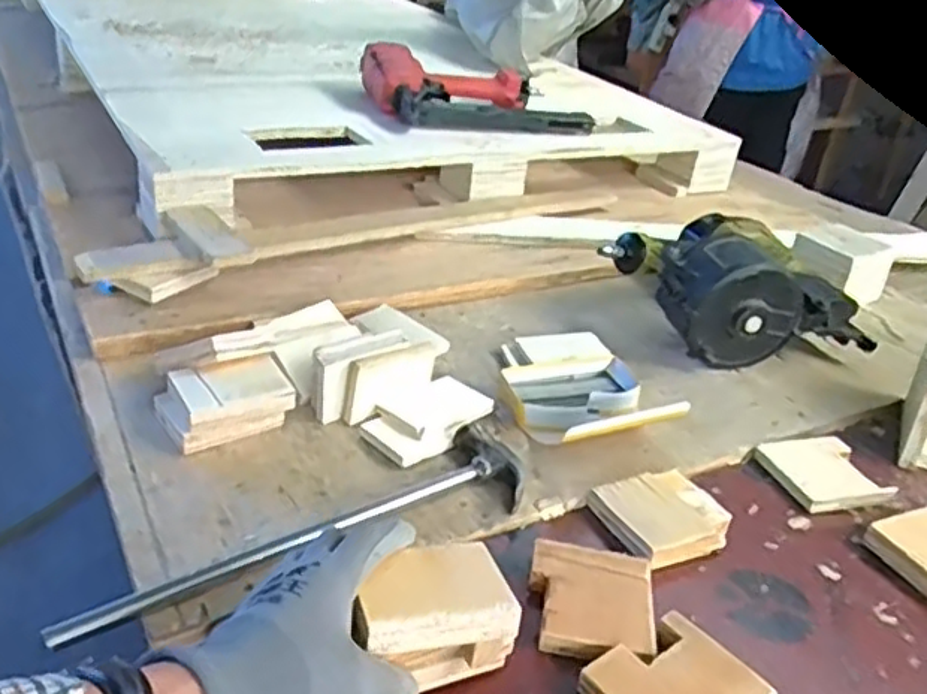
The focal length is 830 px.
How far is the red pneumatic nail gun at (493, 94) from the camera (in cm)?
128.6
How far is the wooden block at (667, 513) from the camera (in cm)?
67.5
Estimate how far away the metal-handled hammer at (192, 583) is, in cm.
61.0
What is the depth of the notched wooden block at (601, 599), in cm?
58.8
